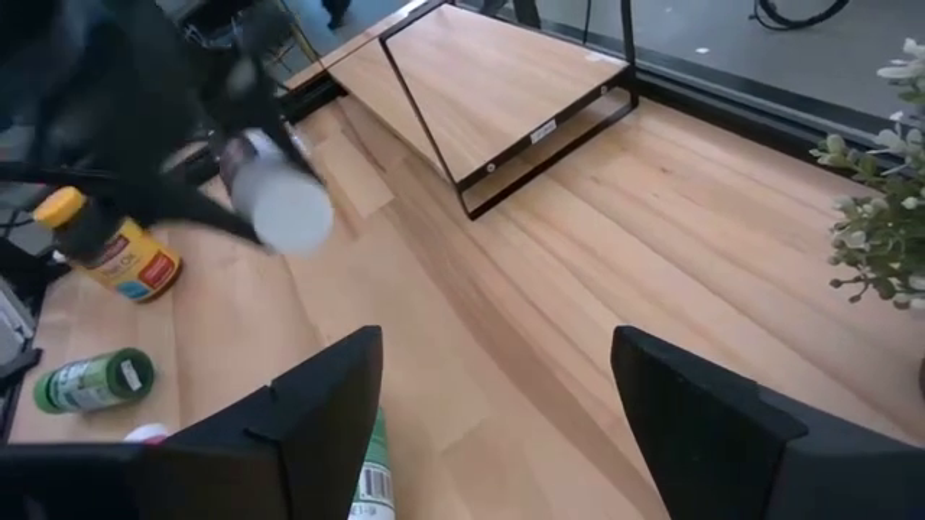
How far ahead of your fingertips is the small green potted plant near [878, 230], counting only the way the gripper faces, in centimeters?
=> 6.0
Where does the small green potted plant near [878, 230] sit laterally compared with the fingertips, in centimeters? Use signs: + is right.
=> +13.5
